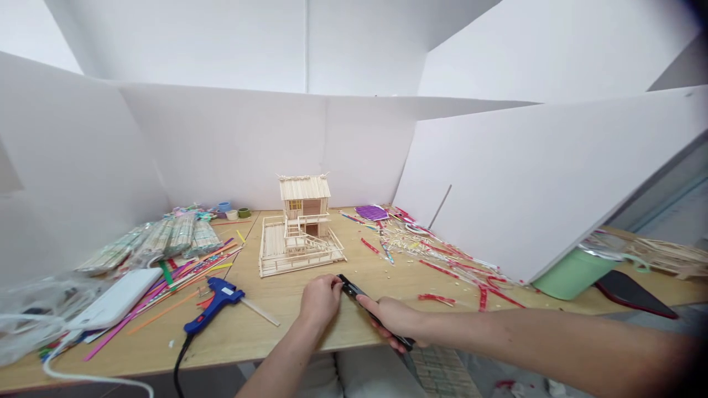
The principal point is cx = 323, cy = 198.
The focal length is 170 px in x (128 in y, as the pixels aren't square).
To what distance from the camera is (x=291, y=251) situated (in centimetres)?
48.8

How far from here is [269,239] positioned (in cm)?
58.8

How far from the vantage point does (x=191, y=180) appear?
0.729 m

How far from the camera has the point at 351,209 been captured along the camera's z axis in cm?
84.9

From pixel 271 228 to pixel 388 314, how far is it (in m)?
0.482

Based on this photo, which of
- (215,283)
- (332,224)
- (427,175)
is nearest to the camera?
(215,283)

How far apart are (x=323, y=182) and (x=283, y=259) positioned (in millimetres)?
321

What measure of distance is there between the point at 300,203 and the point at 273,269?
0.827 ft

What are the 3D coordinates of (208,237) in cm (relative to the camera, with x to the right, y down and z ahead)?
(-38.1, 17.4, 57.6)

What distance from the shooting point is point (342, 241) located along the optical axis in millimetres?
593

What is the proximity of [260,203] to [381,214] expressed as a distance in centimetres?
56.9

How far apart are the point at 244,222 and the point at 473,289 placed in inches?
30.08

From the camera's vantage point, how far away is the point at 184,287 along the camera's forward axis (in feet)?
1.318

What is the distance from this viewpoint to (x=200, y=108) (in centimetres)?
63.8

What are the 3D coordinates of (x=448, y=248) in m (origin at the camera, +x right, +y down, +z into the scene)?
(0.410, 0.216, 0.567)

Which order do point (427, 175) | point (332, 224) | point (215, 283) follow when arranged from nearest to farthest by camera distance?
point (215, 283)
point (332, 224)
point (427, 175)

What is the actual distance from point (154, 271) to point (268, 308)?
31.4 centimetres

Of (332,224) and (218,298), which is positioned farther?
(332,224)

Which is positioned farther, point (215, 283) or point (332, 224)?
point (332, 224)

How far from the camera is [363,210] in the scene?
2.762 feet

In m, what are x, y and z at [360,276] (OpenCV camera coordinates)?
(0.095, 0.267, 0.444)

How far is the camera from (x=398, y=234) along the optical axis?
0.646 meters
